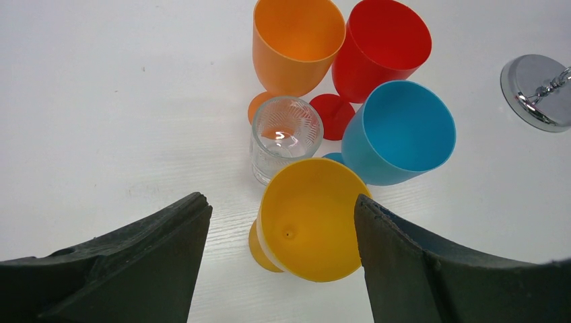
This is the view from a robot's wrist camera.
(1) To push the red cup at (385, 50) off the farther of the photo's left and right edges, which side of it do I poke, left or right?
Solution: Right.
(2) Cropping steadily from the right border, which object starts losing pixels first: the red cup at (385, 50) or the orange cup at (298, 25)?
Solution: The red cup.
